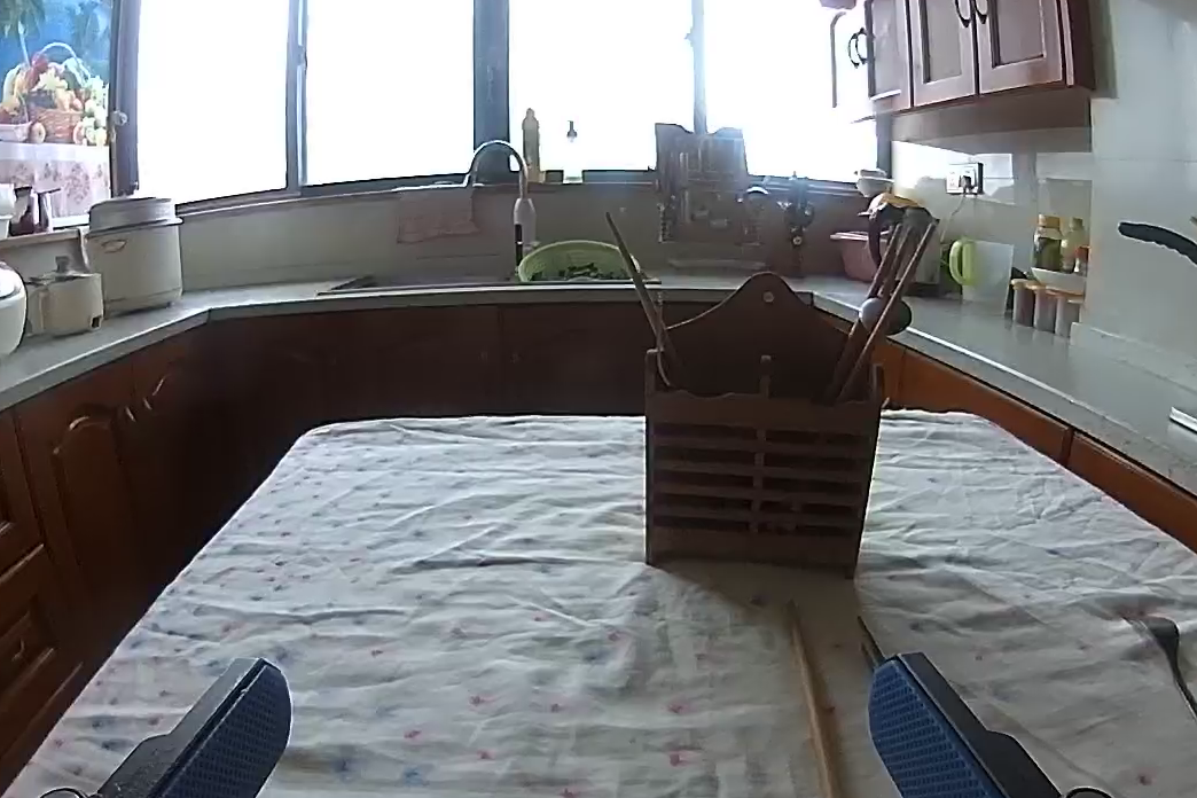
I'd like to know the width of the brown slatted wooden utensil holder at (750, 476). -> 14.5 centimetres, roughly.
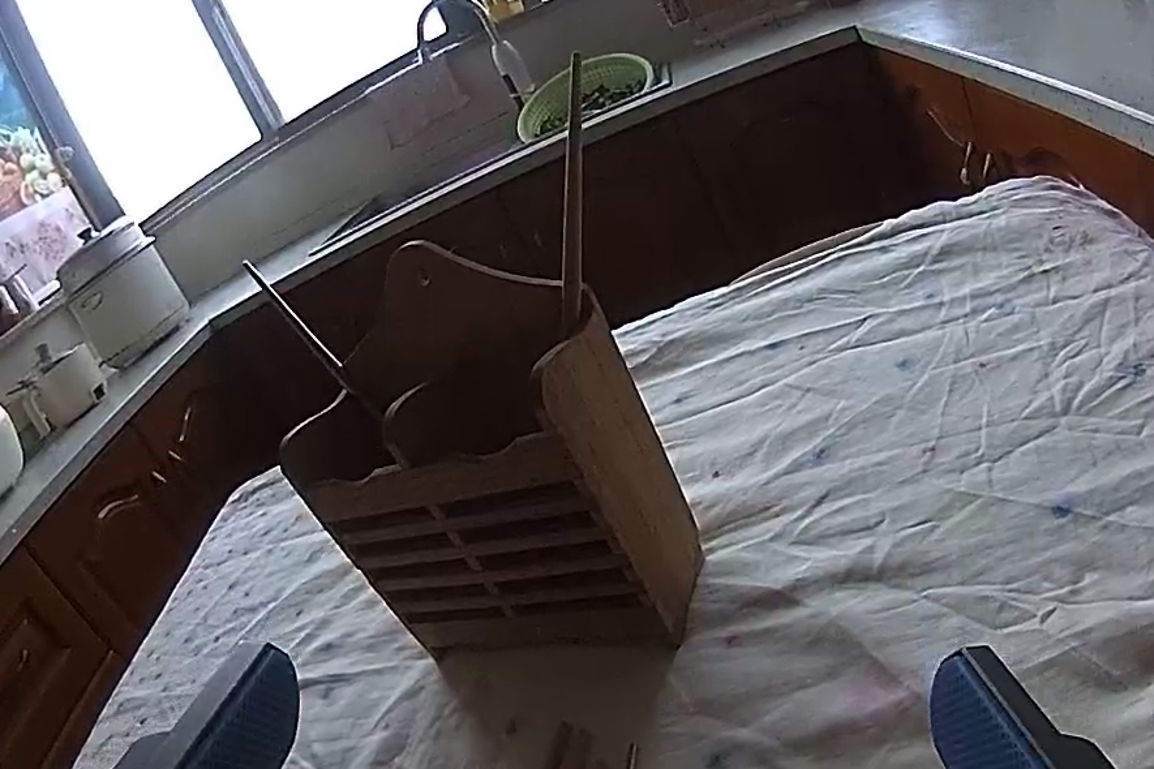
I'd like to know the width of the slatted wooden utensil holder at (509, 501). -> 19.2 centimetres, roughly.
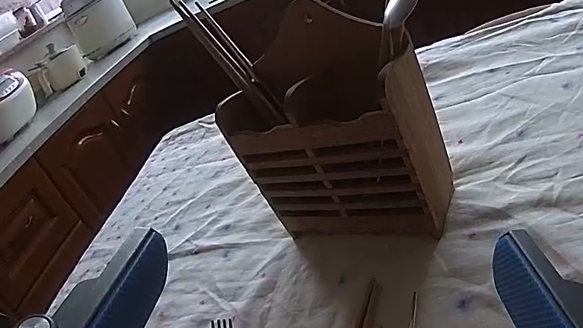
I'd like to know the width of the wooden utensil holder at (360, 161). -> 17.1 centimetres, roughly.
